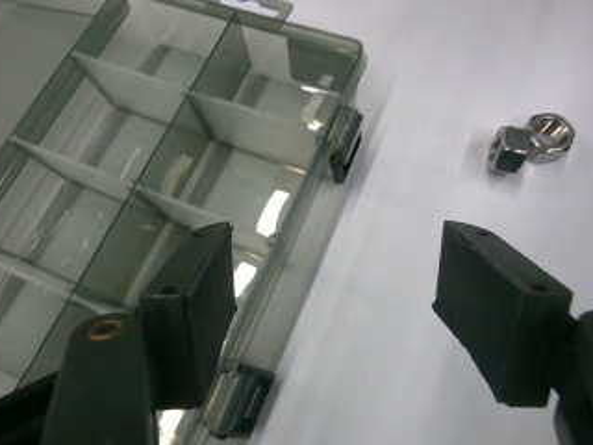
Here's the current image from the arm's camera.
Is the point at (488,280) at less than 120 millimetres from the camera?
Yes.
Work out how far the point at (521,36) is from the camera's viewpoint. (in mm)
About 221 millimetres.
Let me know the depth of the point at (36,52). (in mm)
About 248 millimetres.
